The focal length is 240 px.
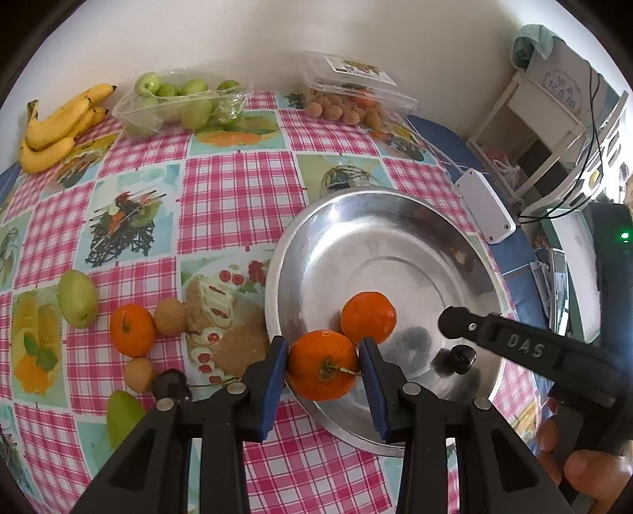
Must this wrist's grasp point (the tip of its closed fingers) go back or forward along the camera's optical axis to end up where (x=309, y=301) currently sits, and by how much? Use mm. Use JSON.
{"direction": "forward", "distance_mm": 59}

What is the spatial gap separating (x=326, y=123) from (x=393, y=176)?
0.456ft

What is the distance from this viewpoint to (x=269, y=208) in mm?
220

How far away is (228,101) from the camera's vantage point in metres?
0.217

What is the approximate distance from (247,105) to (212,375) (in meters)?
0.370

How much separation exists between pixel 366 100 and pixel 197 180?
26.0 centimetres

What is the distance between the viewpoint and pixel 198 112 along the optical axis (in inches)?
8.51

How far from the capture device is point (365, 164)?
0.933 ft

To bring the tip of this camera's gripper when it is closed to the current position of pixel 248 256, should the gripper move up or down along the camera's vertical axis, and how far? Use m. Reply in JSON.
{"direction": "up", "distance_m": 0.053}

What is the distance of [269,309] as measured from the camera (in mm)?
149

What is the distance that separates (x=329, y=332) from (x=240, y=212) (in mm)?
149

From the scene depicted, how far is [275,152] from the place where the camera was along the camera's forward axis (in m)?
0.253

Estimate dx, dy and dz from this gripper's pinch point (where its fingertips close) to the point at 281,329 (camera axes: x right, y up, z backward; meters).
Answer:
(-0.024, 0.003, -0.017)

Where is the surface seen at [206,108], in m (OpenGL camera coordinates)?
(-0.137, 0.205, -0.216)

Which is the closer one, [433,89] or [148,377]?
[148,377]

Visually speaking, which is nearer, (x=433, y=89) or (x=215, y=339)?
(x=215, y=339)

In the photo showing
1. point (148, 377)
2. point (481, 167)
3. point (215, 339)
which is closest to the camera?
point (148, 377)

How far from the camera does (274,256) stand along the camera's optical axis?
0.165 metres

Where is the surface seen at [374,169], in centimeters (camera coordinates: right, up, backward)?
(6.9, 14.0, -28.6)

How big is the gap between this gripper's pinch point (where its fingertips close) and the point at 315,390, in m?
0.030

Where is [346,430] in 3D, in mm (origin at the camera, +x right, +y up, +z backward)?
(16, -93, -127)

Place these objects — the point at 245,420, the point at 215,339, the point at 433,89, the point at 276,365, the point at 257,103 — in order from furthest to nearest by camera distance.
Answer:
the point at 433,89 > the point at 257,103 > the point at 215,339 > the point at 276,365 > the point at 245,420

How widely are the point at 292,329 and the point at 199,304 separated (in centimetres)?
7.5

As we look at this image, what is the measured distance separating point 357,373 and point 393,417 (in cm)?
4.3

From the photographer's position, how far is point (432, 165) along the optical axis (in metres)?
0.335

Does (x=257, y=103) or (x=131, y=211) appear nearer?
(x=131, y=211)

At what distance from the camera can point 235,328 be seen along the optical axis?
0.170 m
